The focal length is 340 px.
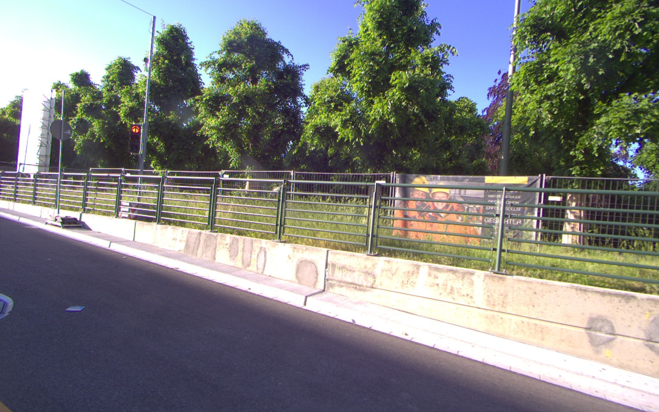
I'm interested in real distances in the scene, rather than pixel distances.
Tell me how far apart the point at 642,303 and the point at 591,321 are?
1.83ft

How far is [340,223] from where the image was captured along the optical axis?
280 inches

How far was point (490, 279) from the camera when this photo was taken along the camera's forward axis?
15.7 feet

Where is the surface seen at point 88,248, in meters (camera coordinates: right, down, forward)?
(-5.90, 0.76, 8.22)

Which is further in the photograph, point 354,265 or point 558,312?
point 354,265

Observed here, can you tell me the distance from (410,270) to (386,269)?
39 cm

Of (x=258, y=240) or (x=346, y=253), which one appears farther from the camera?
(x=258, y=240)

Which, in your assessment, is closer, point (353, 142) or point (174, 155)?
point (353, 142)

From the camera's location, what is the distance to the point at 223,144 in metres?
15.4

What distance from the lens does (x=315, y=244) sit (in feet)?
23.4

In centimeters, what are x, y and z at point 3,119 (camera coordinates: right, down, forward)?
(-3812, -1070, 3948)

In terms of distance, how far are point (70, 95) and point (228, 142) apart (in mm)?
21030

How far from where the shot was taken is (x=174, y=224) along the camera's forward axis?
9.55 metres

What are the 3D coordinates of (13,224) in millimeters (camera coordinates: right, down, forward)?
(-10121, 269, 10788)

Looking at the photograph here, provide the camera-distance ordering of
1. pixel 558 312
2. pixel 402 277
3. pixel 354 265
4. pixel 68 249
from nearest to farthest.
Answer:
1. pixel 558 312
2. pixel 402 277
3. pixel 354 265
4. pixel 68 249

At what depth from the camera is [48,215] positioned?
11772 millimetres

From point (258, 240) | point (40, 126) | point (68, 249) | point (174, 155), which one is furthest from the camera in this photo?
point (40, 126)

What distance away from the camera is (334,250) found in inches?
249

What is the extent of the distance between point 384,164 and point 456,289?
9833mm

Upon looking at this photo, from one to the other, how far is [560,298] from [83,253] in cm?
901

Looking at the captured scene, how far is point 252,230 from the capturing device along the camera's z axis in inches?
327

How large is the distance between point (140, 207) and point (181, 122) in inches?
507

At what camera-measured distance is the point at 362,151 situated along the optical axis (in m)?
13.9
